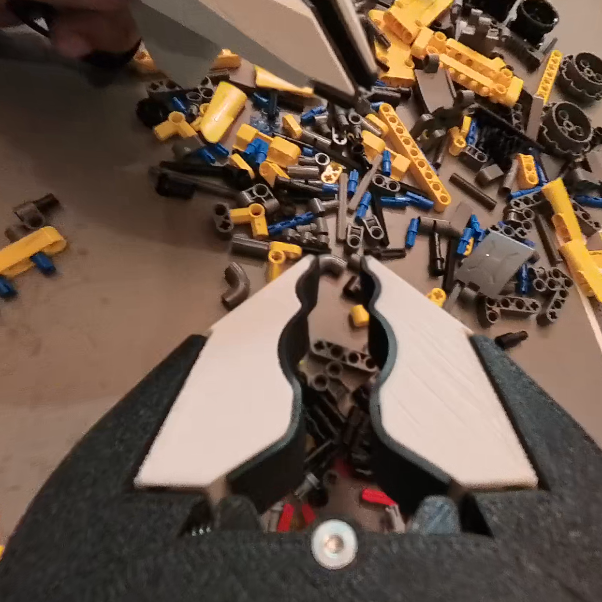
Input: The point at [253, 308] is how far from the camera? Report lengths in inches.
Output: Maybe 4.2 inches.
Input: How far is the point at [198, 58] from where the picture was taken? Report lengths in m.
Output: About 0.135 meters.
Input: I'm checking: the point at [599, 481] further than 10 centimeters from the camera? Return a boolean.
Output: False
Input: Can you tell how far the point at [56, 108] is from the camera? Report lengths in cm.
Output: That's 20.2 centimeters.
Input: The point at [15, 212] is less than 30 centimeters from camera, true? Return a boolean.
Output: True
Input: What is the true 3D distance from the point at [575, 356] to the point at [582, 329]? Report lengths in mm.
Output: About 17 millimeters, straight-line.
